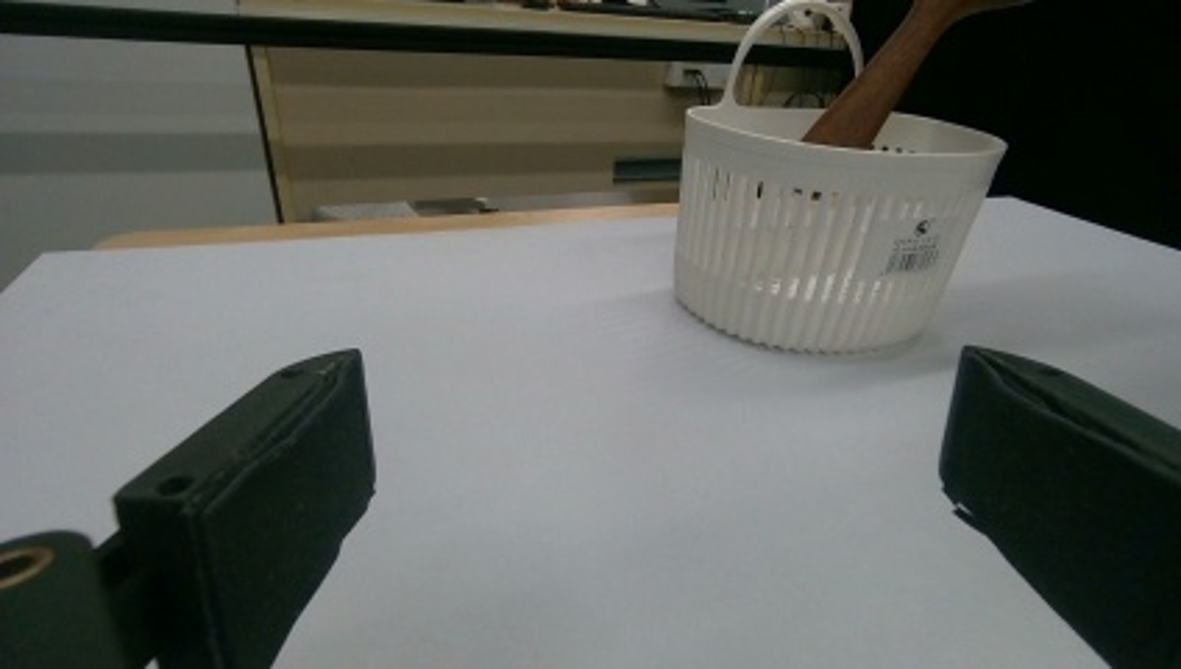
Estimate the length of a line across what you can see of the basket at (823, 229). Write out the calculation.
Real span ≈ 15.7 cm
Opposite edges: (693, 109), (940, 294)
Apparent span = √((940 - 693)² + (294 - 109)²) = 309 px
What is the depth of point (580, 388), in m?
0.263
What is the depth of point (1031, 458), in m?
0.074
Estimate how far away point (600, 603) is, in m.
0.169
